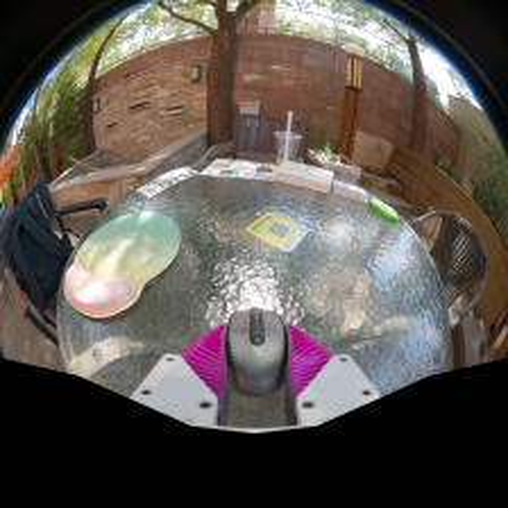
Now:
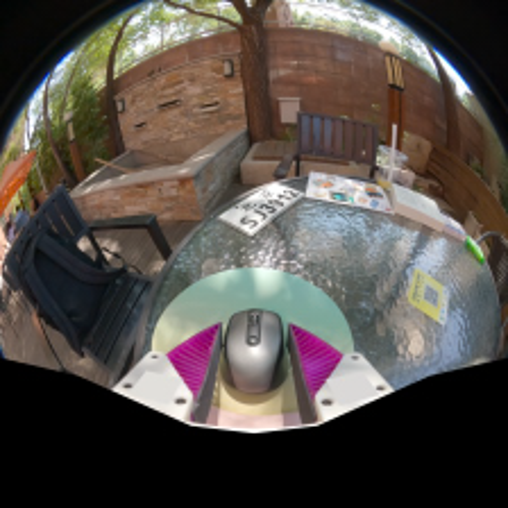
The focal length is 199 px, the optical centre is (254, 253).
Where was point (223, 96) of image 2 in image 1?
[188, 100]
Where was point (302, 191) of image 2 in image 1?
[200, 171]
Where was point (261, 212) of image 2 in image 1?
[162, 184]
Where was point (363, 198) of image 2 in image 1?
[249, 172]
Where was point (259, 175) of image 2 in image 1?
hidden
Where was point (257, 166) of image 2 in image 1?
hidden
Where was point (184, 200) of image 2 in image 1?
hidden
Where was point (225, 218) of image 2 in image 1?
[139, 190]
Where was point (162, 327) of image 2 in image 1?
[84, 244]
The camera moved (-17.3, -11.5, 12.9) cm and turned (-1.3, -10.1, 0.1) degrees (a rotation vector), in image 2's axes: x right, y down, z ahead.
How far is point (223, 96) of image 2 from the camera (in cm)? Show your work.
Same point in image 1: (188, 100)
Lens distortion: too large to triangulate
Depth ≈ 226.0 cm
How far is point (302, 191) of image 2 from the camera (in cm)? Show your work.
Same point in image 1: (200, 171)
Lens distortion: too large to triangulate
Depth ≈ 42.4 cm
